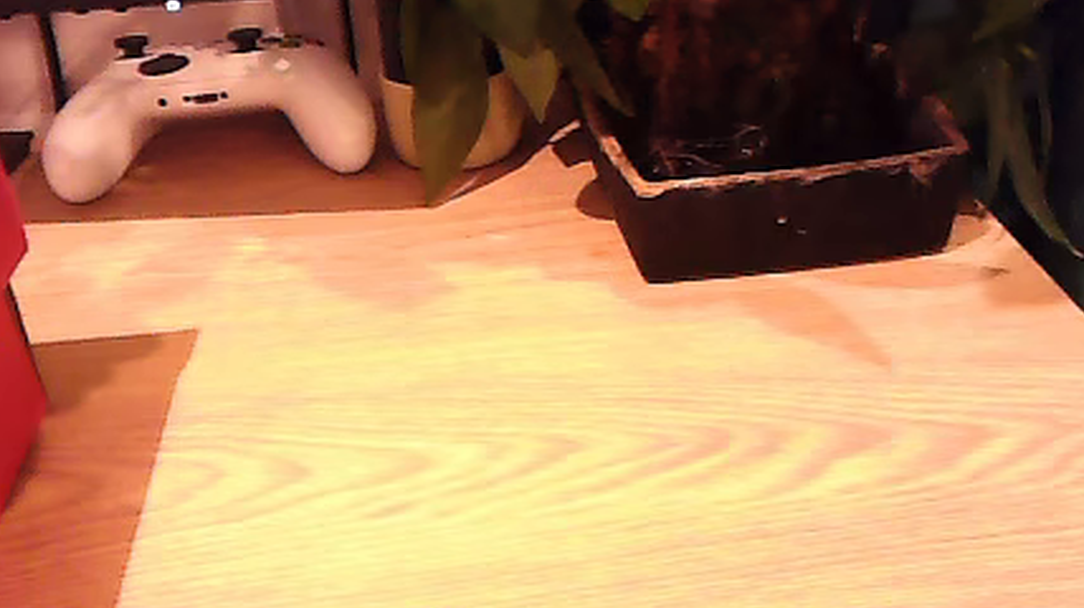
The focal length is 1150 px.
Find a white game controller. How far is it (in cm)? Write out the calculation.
Location: (257, 72)
Edges: (52, 124), (364, 91)
Size in pixels = √((364 − 52)² + (124 − 91)²) = 314 px
Actual size ≈ 14.8 cm
Distance = focal length × actual size ÷ size in pixels = 1150 × 14.8 ÷ 314 = 54.2 cm
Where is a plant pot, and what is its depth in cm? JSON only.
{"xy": [502, 125], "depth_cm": 52.6}
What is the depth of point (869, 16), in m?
0.447
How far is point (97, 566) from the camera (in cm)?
34.4
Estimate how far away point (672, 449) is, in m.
0.359
